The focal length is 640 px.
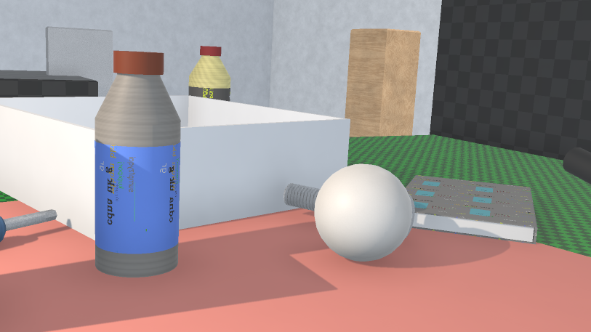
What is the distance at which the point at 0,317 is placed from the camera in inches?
12.69

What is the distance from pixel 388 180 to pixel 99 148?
18.4 centimetres

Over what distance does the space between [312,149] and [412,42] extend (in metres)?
1.30

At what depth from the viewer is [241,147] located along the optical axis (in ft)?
1.72

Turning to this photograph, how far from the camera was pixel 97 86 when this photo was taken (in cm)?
164.0

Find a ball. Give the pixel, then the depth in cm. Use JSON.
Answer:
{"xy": [363, 212], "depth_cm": 40.9}

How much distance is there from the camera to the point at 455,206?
0.56m

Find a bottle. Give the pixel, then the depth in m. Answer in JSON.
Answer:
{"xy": [137, 171], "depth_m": 0.377}

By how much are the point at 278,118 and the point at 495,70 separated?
21.22 inches

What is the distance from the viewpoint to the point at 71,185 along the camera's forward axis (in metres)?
0.48

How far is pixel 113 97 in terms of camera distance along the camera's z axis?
379mm

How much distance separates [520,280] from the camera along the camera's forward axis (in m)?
0.42

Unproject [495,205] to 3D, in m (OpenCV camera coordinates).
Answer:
(0.177, 0.035, 0.572)

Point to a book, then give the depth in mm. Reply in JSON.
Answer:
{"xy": [474, 208], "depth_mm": 556}

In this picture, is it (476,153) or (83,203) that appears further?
(476,153)

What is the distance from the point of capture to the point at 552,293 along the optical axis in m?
0.40

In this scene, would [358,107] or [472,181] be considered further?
[358,107]

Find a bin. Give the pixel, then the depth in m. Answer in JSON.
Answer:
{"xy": [209, 155], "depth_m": 0.504}

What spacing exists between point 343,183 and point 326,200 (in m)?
0.02

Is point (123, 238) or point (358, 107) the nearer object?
point (123, 238)

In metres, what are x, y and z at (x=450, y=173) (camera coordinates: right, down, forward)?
(0.194, 0.009, 0.809)
